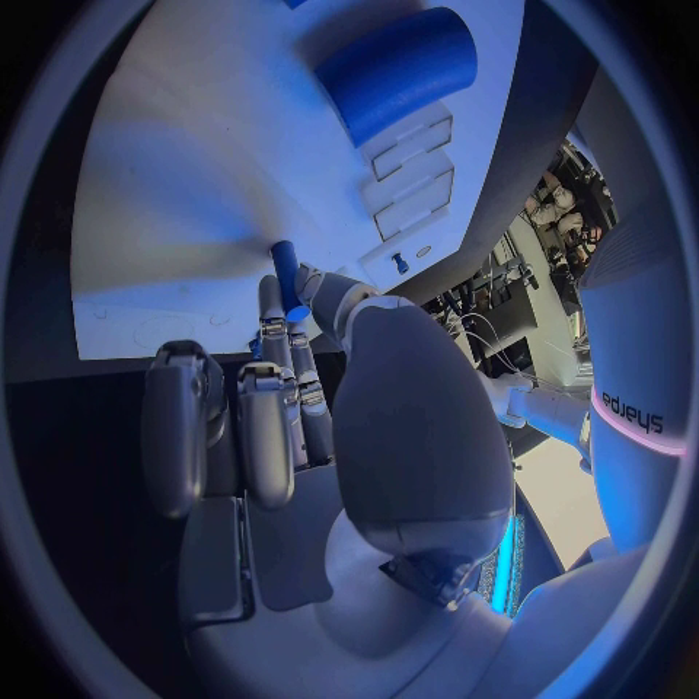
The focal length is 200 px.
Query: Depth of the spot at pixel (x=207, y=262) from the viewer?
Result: Its depth is about 11.4 centimetres.
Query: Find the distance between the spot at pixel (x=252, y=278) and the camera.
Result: Around 15.7 centimetres.
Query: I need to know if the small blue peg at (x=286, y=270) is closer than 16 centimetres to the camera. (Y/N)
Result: Y
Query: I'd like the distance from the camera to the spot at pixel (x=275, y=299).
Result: Approximately 12.2 centimetres.
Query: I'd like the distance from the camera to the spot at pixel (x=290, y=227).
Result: Roughly 12.7 centimetres from the viewpoint.
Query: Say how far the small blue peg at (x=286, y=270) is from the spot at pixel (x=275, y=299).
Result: Estimated: 1.7 centimetres.
